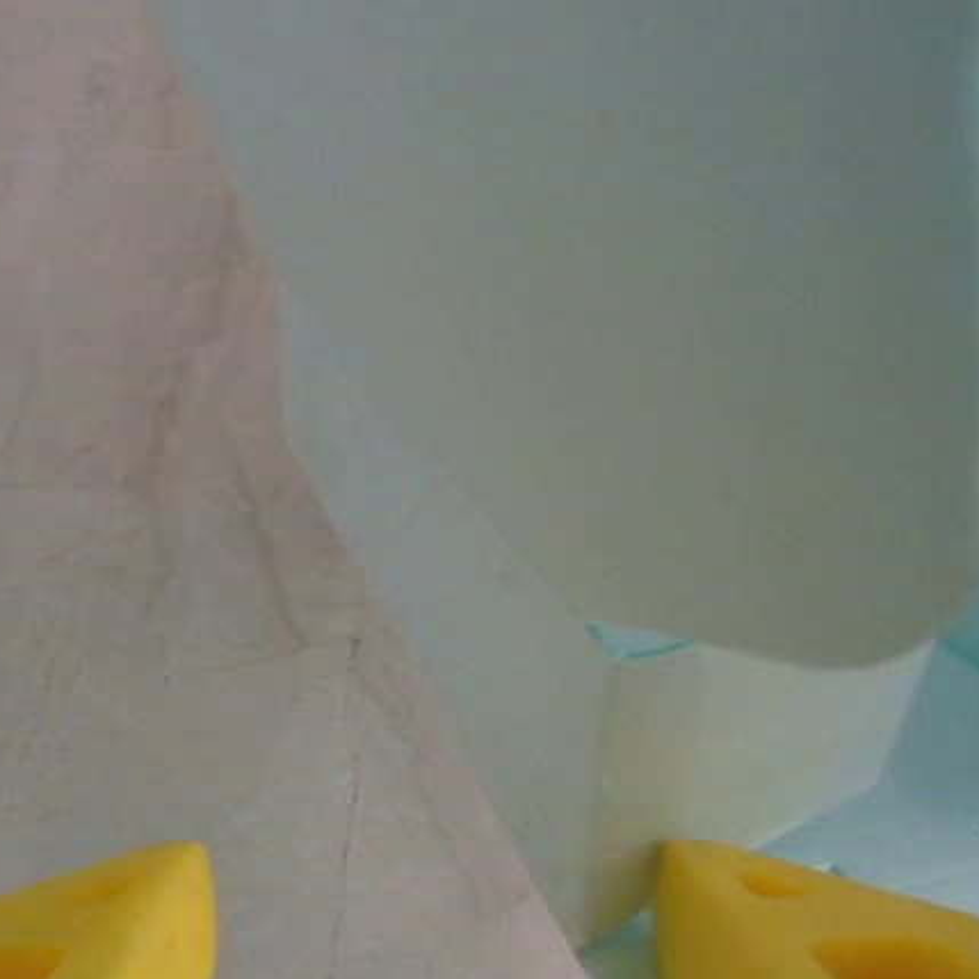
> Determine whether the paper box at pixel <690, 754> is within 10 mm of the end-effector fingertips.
No
